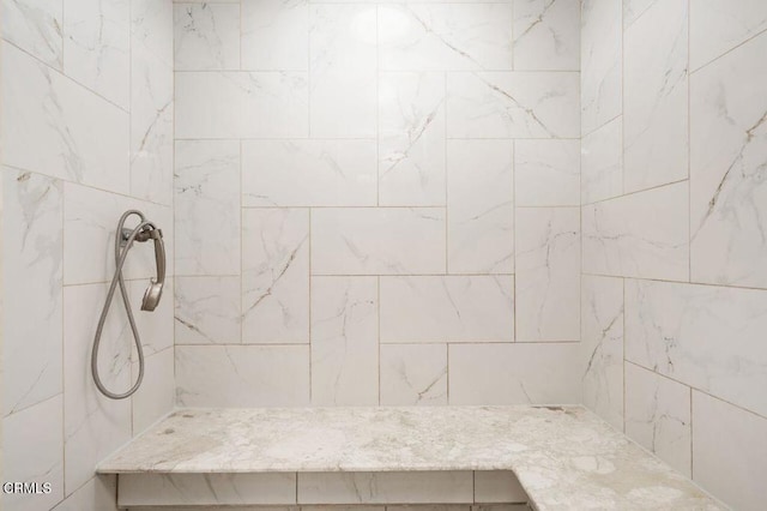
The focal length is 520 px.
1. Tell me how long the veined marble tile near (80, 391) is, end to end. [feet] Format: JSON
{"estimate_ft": 2.1}
